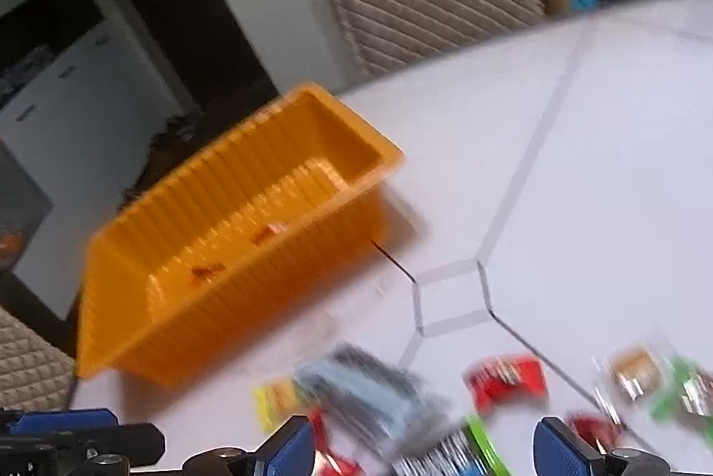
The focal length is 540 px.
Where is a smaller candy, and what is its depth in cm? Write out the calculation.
Position in the image: (512, 377)
Opposite edges: (470, 390), (544, 373)
Size in the image = √((544 − 470)² + (390 − 373)²) = 76 px
Actual size ≈ 4.0 cm
Distance from the camera = focal length × actual size / size in the image = 540 × 4.0 / 76 = 28.4 cm
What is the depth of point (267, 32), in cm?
131.9
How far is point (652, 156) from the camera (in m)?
0.365
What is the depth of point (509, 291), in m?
0.332
